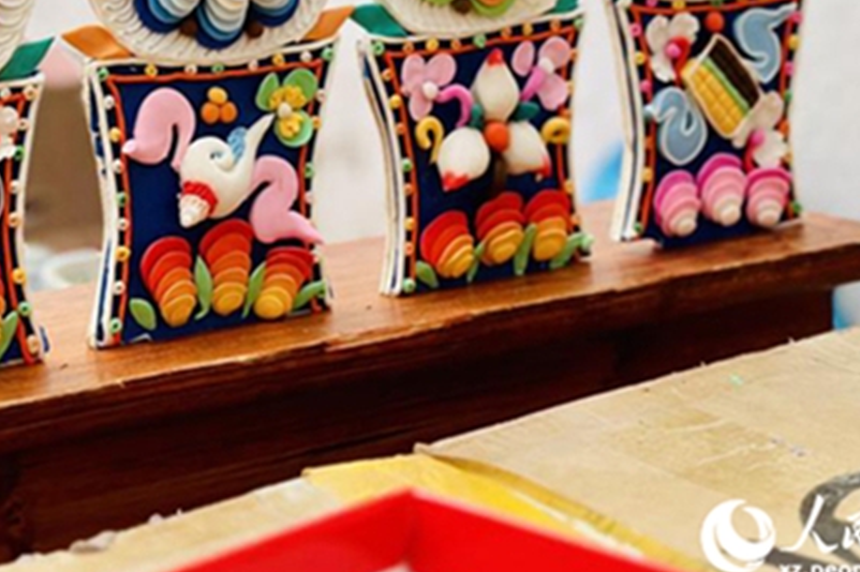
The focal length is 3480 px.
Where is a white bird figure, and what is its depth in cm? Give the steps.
Pixel: (219, 170)
Endpoints: (138, 116), (322, 238)
Size in pixels = sqrt((322 - 138)^2 + (238 - 116)^2) = 221 px
True size: about 7.4 cm
Depth = focal length * true size / size in pixels = 3480 * 7.4 / 221 = 116.5 cm
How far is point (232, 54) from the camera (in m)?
1.17
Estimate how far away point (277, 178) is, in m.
1.18
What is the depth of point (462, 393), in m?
1.22
